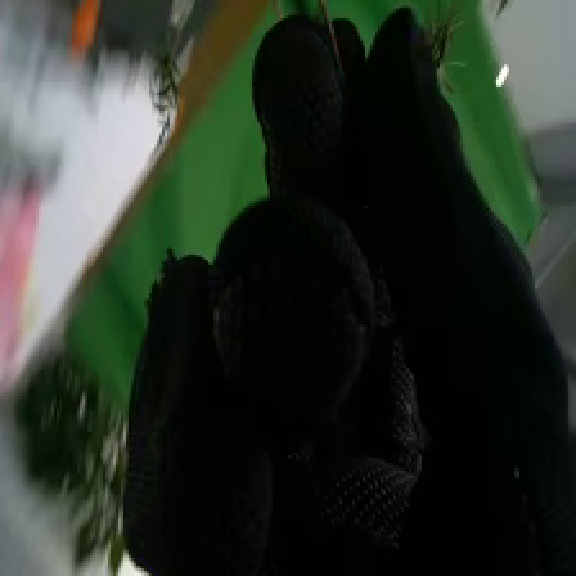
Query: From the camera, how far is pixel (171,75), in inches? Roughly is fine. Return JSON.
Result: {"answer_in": 12}
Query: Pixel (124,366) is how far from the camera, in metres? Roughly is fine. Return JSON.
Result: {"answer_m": 1.33}
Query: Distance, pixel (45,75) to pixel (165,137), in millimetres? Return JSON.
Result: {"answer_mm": 205}
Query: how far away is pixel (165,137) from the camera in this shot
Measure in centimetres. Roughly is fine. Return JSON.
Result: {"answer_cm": 37}
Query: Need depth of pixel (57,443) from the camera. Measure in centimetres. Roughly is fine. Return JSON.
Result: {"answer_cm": 247}
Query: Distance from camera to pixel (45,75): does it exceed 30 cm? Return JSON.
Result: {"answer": false}
